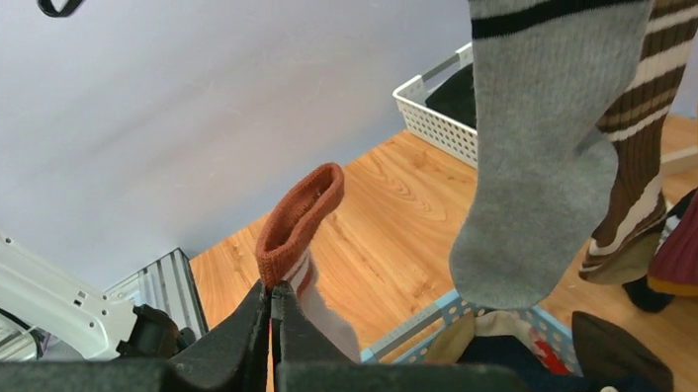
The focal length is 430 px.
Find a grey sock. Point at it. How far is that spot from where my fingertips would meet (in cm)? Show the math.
Where the fingertips would meet: at (274, 290), depth ≈ 14.9 cm
Grey sock: at (529, 188), depth ≈ 26.7 cm
Forward = object depth - fingertip depth = 26.7 - 14.9 = 11.8 cm
Right of the fingertips ≈ 15.6 cm
Down from the fingertips ≈ -4.9 cm
Straight-line distance = √(forward² + right² + down²) = √(11.8² + 15.6² + (-4.9)²) = 20.2 cm
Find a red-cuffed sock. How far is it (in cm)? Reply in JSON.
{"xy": [304, 212], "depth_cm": 15.4}
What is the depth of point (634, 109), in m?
0.254
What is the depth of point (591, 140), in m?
0.257
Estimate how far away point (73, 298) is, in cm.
42.8
